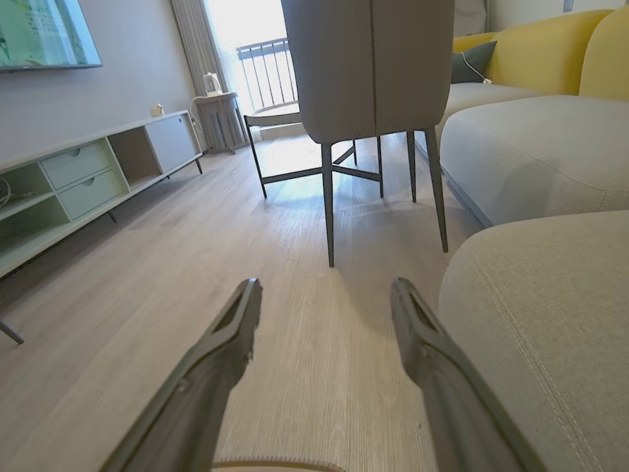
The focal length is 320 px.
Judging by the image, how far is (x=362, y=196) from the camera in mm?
1639

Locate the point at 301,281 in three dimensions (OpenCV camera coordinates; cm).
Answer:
(-4.4, 15.1, 106.7)

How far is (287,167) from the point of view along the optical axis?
2474 millimetres

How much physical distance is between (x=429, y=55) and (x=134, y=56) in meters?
2.882

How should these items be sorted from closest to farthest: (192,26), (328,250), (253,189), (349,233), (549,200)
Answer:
1. (549,200)
2. (328,250)
3. (349,233)
4. (253,189)
5. (192,26)

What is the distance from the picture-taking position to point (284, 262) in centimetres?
120.0

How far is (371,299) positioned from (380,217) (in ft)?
1.801

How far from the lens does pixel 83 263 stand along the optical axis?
1569mm

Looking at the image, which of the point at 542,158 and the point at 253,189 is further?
the point at 253,189

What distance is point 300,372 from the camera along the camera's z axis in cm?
73.9

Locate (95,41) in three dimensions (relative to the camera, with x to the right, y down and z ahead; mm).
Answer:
(-1593, -1413, 2329)

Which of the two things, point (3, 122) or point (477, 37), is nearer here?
point (3, 122)

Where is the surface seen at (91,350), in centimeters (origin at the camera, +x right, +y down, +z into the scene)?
(-66.4, 34.1, 96.6)

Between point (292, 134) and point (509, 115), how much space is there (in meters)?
2.892

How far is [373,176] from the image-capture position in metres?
1.602

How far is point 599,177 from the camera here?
574 millimetres

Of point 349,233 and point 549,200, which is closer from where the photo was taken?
point 549,200

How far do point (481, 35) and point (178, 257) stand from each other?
8.455 ft

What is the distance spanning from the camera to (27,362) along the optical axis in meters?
0.976

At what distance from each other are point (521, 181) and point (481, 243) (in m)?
0.443

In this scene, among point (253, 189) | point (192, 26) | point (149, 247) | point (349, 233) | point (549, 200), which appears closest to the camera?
point (549, 200)

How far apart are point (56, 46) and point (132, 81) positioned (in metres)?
0.733

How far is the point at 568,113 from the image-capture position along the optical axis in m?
0.956
